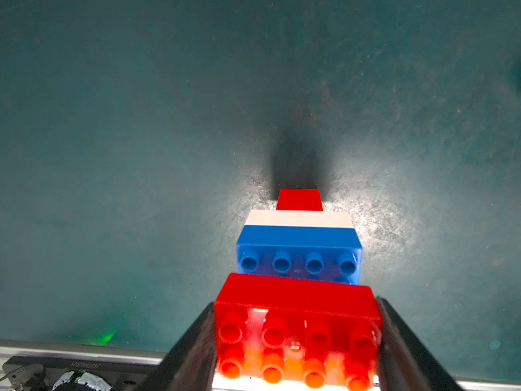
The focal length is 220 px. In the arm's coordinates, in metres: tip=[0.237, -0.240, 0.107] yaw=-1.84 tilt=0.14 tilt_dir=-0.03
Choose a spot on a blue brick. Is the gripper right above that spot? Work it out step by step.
Blue brick: at (298, 254)
Going straight down, the gripper lands at: (294, 318)
Error right in the picture ≈ 0.001 m
Error up in the picture ≈ 0.018 m
Picture right, in the arm's axes = (cos(yaw), sin(yaw)) = (cos(-1.84), sin(-1.84)) = (-0.266, -0.964)
Picture up, in the arm's axes = (-sin(yaw), cos(yaw)) = (0.964, -0.266)
Move = error right * picture right + error up * picture up = 0.001 * (-0.266, -0.964) + 0.018 * (0.964, -0.266) = (0.017, -0.006) m
Target = tip + move = (0.237, -0.240) + (0.017, -0.006) = (0.254, -0.246) m
Length of the move = sqrt(0.017^2 + (-0.006)^2) = 0.018 m
Lined up (within 0.02 m)? 0.018 < 0.02, so yes
